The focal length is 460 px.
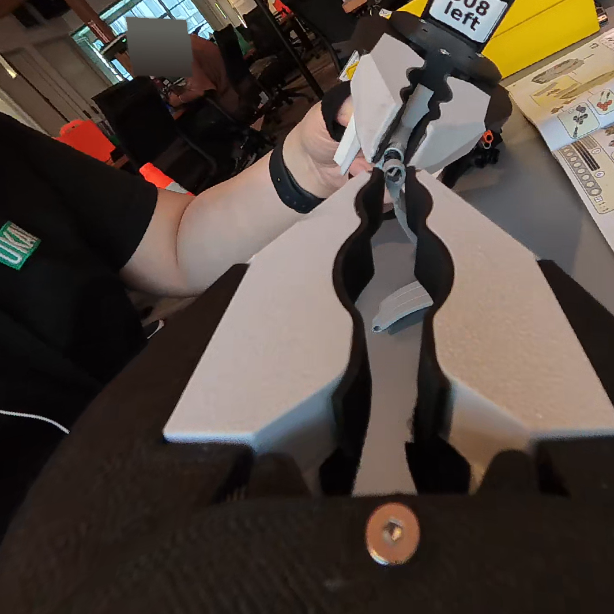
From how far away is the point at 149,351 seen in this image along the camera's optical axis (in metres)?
0.086

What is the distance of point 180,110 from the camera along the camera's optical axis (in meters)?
3.341

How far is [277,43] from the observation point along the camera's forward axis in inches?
171.86

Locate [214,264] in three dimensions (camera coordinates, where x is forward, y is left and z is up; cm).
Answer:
(45.4, 8.0, 4.5)

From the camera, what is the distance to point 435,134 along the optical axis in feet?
0.527

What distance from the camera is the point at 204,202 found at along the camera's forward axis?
44.9 cm

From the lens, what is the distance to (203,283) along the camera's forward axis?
476 mm

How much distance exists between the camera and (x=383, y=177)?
13.6 centimetres

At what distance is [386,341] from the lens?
0.304m

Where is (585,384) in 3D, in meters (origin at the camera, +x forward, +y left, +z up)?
(0.067, -0.042, -0.012)

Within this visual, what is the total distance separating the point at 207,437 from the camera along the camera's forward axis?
2.86 inches

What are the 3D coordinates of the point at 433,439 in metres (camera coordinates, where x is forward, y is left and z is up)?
(0.234, -0.063, -0.061)
